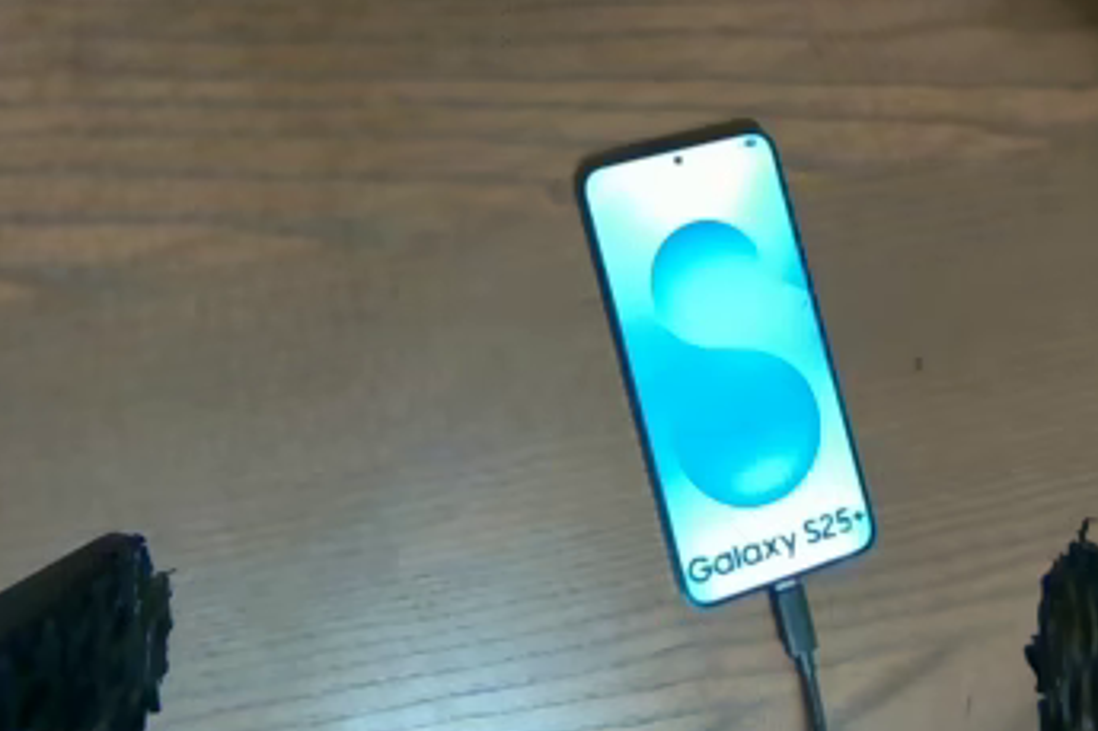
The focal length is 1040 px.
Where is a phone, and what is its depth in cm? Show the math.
Location: (754, 470)
Edges: (666, 140), (783, 577)
Apparent size = √((783 − 666)² + (577 − 140)²) = 452 px
True size ≈ 16.1 cm
Depth = focal length × true size ÷ apparent size = 1040 × 16.1 ÷ 452 = 37.0 cm
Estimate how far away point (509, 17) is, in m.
0.373
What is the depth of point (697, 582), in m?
0.358
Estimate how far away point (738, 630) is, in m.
0.366
